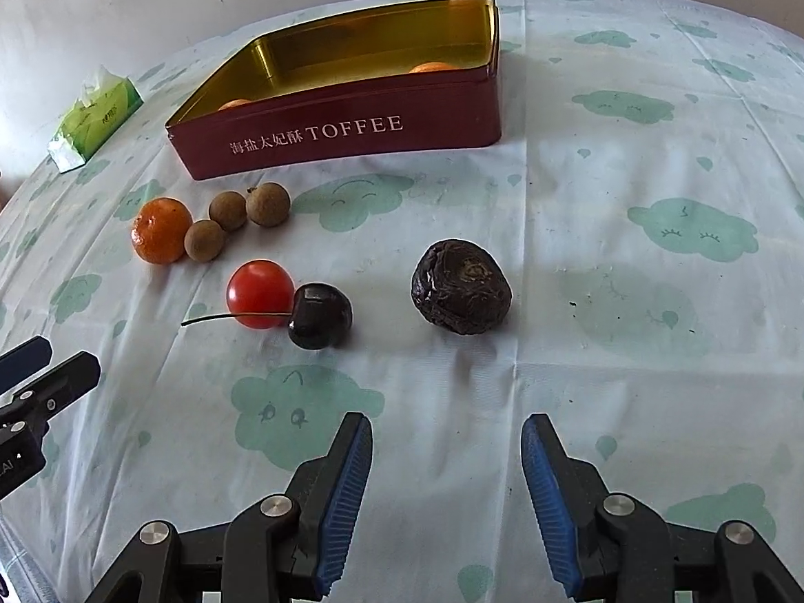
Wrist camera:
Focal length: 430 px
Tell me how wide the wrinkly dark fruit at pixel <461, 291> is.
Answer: 3.7 centimetres
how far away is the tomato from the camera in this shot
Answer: 16.6 centimetres
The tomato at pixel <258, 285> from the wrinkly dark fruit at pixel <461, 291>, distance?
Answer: 8.5 centimetres
